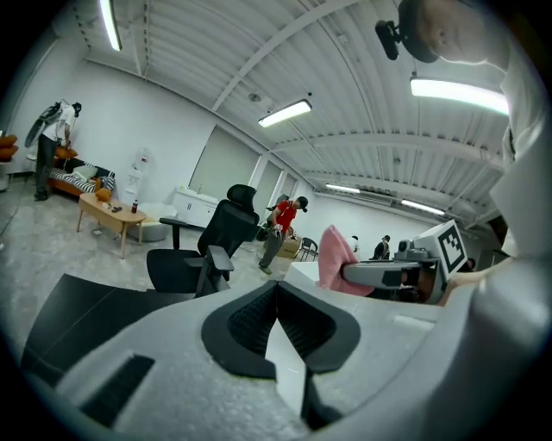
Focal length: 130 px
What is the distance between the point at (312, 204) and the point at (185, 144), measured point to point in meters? 5.1 meters
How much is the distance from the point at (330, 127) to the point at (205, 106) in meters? 2.8 meters
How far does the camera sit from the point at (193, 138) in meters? 2.4 meters
